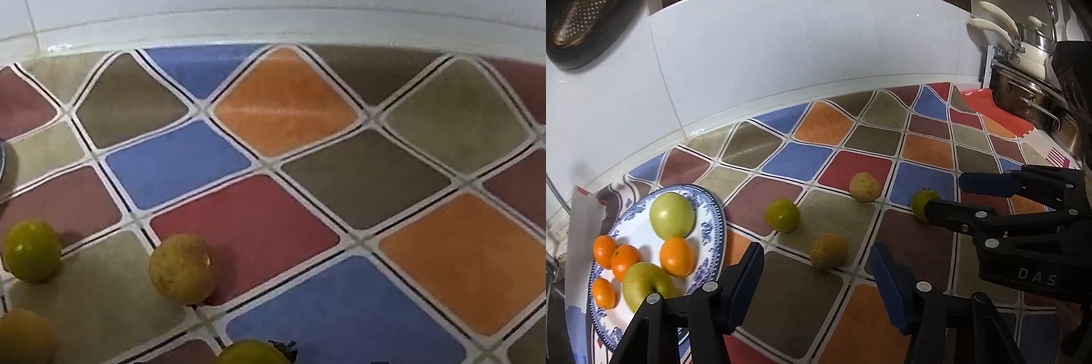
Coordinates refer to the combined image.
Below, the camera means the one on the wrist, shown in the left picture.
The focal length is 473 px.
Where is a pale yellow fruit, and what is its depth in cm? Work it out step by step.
Location: (181, 267)
Edge pixels: (182, 233), (182, 305)
Apparent size = 305 - 233 = 72 px
Physical size: about 2.8 cm
Depth = focal length * physical size / apparent size = 473 * 2.8 / 72 = 18.4 cm
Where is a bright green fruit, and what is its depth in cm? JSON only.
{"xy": [31, 249], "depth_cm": 19.2}
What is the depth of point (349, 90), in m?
0.27
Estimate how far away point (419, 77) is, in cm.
25.6
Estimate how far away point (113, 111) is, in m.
0.31
